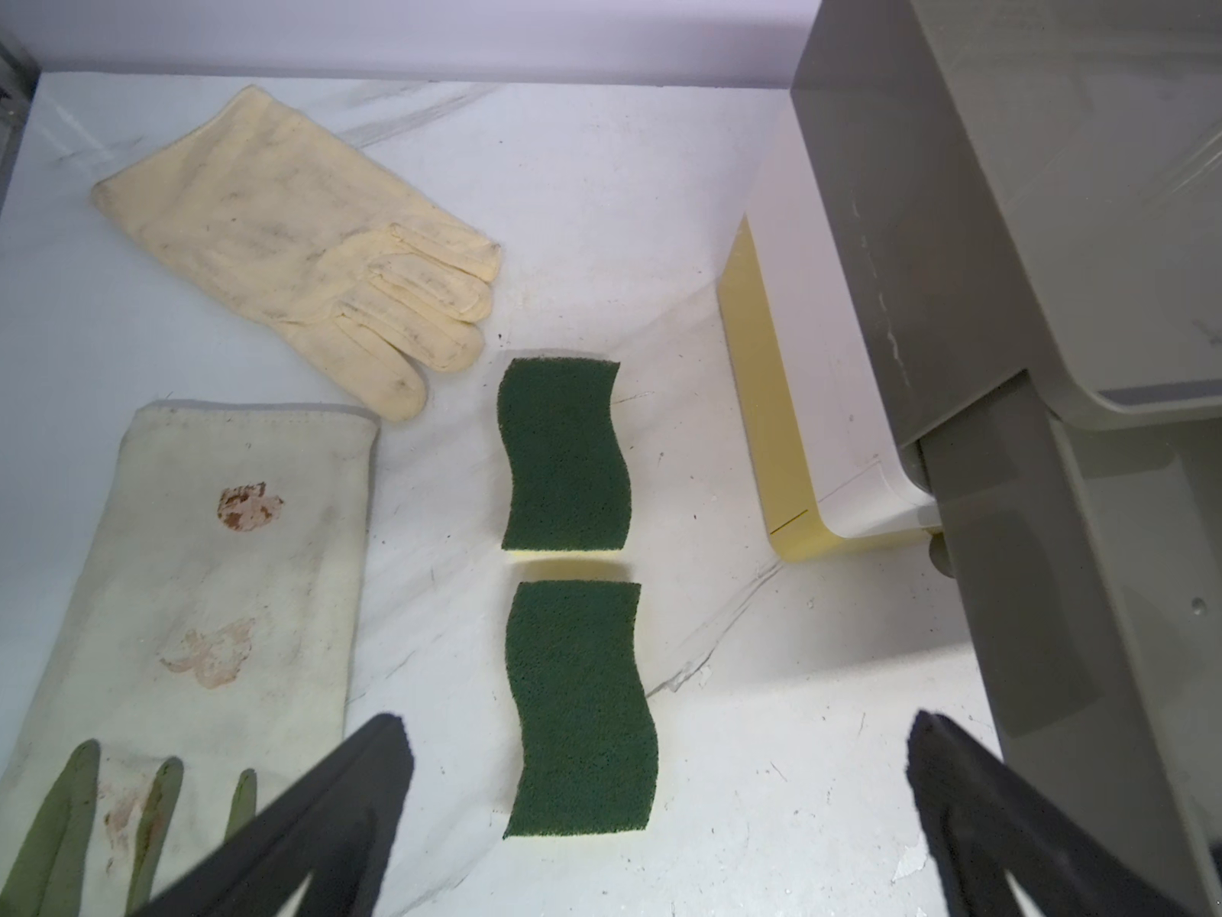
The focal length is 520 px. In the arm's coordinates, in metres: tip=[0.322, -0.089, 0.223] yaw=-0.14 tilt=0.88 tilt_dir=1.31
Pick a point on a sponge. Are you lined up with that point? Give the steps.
Sponge: pixel (588, 733)
Spot straight below the gripper: (616, 706)
Gap right in the picture ~ -0.014 m
Gap up in the picture ~ -0.011 m
Picture right, in the arm's axes = (cos(yaw), sin(yaw)) = (cos(-0.14), sin(-0.14)) = (0.990, -0.140)
Picture up, in the arm's axes = (-sin(yaw), cos(yaw)) = (0.140, 0.990)
Move = gap right * picture right + gap up * picture up = -0.014 * (0.990, -0.140) + (-0.011) * (0.140, 0.990) = (-0.015, -0.009) m
New position = tip + move = (0.322, -0.089) + (-0.015, -0.009) = (0.307, -0.098) m
Distance to move = sqrt((-0.015)**2 + (-0.009)**2) = 0.017 m
Lined up (within 0.02 m)? 0.017 < 0.02, so yes
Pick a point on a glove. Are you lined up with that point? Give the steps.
Glove: pixel (257, 205)
Spot straight below the gripper: (616, 706)
Gap right in the picture ~ -0.250 m
Gap up in the picture ~ 0.288 m
Picture right, in the arm's axes = (cos(yaw), sin(yaw)) = (cos(-0.14), sin(-0.14)) = (0.990, -0.140)
Picture up, in the arm's axes = (-sin(yaw), cos(yaw)) = (0.140, 0.990)
Move = gap right * picture right + gap up * picture up = -0.250 * (0.990, -0.140) + 0.288 * (0.140, 0.990) = (-0.207, 0.320) m
New position = tip + move = (0.322, -0.089) + (-0.207, 0.320) = (0.115, 0.231) m
Distance to move = sqrt((-0.207)**2 + 0.320**2) = 0.381 m
Lined up (within 0.02 m)? 0.381 >= 0.02, so no
